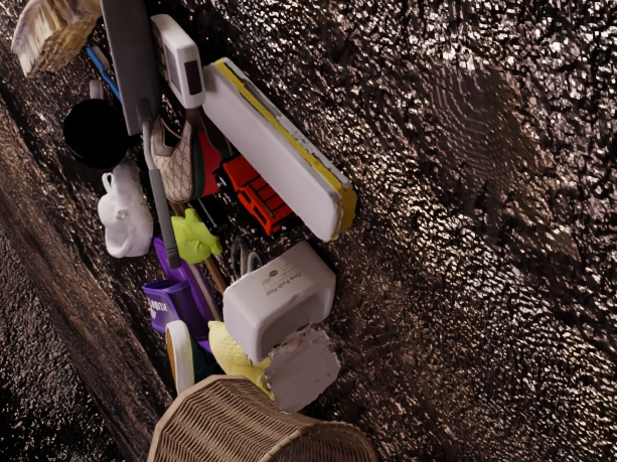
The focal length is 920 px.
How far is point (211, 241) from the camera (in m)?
1.221
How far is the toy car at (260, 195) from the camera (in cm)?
89.7
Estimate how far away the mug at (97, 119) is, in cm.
125.0
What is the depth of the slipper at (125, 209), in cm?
134.6
